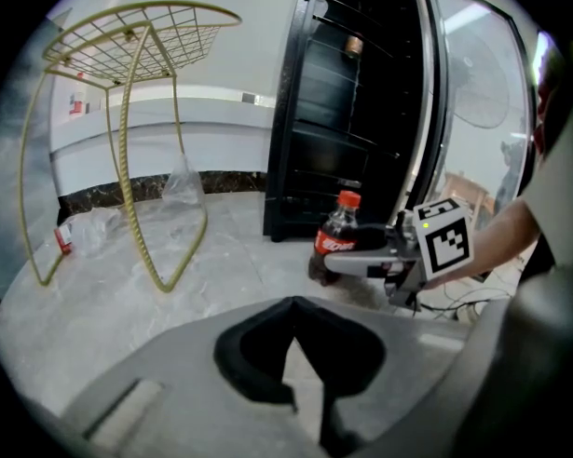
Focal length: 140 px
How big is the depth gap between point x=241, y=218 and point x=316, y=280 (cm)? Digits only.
17.3
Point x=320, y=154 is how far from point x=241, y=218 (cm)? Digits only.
30.9
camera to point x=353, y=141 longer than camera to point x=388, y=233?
Yes
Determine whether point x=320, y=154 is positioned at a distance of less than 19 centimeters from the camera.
No
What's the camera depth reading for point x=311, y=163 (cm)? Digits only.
40.2
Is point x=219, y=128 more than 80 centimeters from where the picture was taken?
No
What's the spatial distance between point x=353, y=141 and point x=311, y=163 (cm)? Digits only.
16.0
